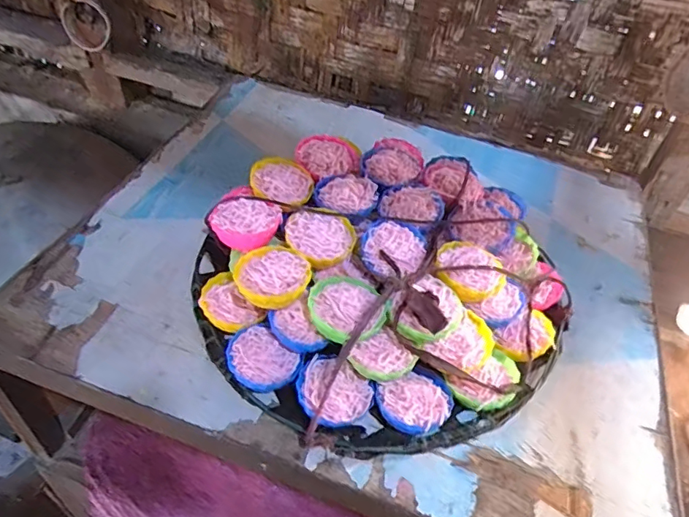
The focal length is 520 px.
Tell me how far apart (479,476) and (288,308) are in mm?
198

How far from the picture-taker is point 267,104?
0.733m

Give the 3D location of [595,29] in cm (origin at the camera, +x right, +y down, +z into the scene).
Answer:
(36.3, -33.1, 76.2)

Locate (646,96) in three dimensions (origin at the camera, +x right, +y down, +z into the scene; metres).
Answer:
(0.463, -0.249, 0.809)

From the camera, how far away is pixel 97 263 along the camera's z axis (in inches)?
19.52

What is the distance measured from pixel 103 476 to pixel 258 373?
1.074ft

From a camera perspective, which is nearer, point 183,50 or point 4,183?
point 4,183

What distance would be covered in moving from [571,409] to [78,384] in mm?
415

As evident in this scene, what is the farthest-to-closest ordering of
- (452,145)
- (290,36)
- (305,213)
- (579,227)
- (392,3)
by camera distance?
(290,36), (392,3), (452,145), (579,227), (305,213)

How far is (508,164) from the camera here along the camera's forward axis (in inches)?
27.39

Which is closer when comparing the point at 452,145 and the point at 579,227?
the point at 579,227

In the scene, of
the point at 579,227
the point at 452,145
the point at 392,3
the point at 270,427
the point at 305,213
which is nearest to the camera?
the point at 270,427

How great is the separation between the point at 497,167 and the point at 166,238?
1.401ft

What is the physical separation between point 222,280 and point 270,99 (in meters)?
0.373

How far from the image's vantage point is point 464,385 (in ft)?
1.390

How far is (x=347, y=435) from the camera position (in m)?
0.407

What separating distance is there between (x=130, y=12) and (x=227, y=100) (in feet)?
1.256

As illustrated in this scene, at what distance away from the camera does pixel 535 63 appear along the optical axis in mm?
824

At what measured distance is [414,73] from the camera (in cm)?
88.9

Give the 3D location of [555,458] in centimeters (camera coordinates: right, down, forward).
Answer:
(17.0, 16.2, 42.0)

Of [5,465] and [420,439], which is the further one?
[5,465]

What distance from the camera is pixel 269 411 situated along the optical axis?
1.352 feet

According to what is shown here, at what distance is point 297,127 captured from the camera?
28.36 inches
